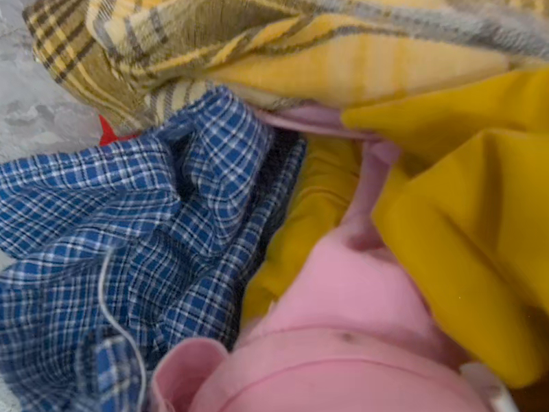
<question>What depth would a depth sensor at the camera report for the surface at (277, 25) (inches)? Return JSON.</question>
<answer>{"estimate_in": 7}</answer>
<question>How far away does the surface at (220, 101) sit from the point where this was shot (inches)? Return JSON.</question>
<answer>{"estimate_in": 7}</answer>
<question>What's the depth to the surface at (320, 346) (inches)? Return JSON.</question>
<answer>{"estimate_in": 5}</answer>
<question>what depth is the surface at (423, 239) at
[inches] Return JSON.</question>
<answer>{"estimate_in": 6}</answer>
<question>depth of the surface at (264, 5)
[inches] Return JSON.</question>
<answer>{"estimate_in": 7}</answer>
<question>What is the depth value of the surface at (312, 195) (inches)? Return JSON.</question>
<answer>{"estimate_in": 7}</answer>
